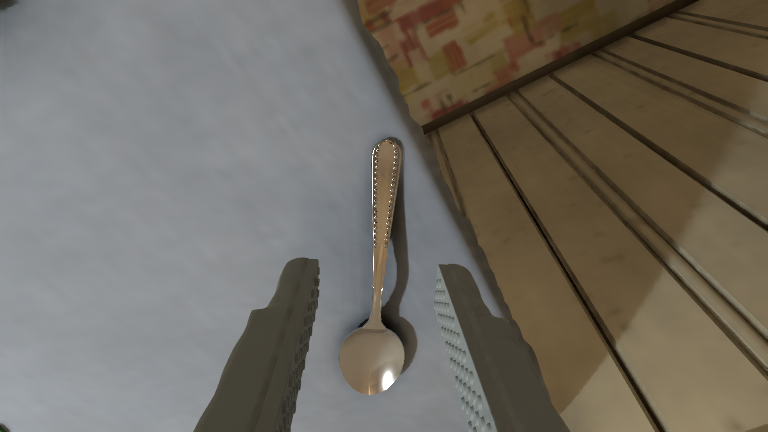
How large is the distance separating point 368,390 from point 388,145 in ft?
0.53

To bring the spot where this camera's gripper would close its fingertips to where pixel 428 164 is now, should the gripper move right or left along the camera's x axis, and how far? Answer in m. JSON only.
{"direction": "right", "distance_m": 0.024}

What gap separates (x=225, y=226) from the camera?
0.24 meters

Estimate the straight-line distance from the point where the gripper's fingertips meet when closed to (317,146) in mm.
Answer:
85

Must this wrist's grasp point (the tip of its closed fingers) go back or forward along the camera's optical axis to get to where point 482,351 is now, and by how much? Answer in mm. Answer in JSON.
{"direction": "back", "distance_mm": 53}

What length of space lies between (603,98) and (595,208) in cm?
29.0

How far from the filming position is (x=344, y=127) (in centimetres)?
21.9

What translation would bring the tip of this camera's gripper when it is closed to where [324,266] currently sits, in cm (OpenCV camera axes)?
(-3.0, 0.4, 9.0)

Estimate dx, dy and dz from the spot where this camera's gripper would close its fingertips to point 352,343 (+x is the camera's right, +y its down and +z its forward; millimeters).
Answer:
(-16, 52, 112)

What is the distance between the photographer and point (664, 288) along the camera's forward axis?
414 millimetres

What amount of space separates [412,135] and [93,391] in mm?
261

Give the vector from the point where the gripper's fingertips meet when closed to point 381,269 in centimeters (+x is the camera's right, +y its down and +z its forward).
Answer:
(0.1, 0.4, 7.6)

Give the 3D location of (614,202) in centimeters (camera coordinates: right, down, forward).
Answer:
(26.2, -1.5, 53.7)

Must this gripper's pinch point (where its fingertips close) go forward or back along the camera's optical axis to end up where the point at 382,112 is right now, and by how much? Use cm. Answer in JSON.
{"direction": "forward", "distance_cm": 5.0}

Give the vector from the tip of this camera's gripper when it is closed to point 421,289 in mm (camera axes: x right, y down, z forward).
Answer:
(23, 18, 99)

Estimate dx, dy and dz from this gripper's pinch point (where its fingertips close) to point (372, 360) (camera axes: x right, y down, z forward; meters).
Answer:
(-0.005, 0.065, 0.124)

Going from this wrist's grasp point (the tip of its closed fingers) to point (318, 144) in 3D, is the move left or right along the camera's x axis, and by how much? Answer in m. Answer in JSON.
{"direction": "left", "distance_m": 0.029}

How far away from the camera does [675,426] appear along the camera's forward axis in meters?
0.32

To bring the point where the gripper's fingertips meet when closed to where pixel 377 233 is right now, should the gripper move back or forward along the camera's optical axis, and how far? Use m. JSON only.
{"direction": "forward", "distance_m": 0.071}

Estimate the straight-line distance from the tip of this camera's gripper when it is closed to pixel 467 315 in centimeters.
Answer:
4.4
